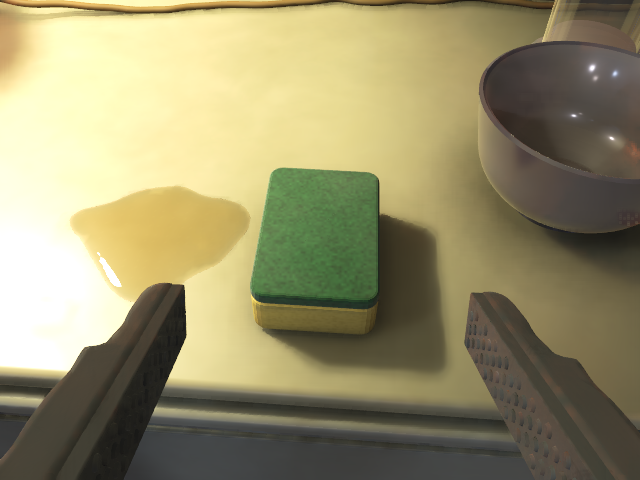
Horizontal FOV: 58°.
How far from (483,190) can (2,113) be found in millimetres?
350

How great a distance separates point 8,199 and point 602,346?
362 mm

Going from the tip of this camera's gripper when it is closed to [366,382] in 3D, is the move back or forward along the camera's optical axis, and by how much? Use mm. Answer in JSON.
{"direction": "forward", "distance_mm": 120}

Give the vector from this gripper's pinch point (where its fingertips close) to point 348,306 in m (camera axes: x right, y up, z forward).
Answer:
(0.012, -0.011, 0.117)

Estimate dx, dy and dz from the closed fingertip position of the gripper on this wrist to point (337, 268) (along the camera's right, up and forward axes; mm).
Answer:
(7, 7, 126)

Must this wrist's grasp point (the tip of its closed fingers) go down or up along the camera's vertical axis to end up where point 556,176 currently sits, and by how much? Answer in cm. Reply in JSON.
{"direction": "up", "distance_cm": 5.4}

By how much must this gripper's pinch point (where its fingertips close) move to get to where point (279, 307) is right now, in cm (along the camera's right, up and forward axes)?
(-2.2, -1.2, 12.2)

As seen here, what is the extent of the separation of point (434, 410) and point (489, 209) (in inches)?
5.64

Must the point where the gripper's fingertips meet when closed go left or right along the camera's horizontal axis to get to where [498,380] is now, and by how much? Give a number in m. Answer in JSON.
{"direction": "right", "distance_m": 0.041}

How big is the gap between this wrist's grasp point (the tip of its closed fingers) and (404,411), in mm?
140

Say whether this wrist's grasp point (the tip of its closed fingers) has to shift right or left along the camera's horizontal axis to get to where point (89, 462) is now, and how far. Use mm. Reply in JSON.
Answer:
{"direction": "left", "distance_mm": 39}

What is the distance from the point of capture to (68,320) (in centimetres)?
30.8

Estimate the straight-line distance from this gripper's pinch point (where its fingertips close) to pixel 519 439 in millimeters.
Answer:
63

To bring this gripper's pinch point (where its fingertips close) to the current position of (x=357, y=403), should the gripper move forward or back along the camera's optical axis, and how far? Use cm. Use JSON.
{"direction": "forward", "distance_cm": 11.6}

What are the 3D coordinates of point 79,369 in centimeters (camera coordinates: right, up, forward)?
(-4.9, -2.6, 11.7)

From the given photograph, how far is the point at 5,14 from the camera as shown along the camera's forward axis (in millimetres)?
521

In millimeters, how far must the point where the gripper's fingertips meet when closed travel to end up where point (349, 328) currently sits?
135

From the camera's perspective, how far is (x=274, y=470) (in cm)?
39.4

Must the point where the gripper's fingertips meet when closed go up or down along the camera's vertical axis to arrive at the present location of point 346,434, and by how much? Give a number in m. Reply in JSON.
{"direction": "down", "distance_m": 0.075}

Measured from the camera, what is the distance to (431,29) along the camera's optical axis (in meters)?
0.51
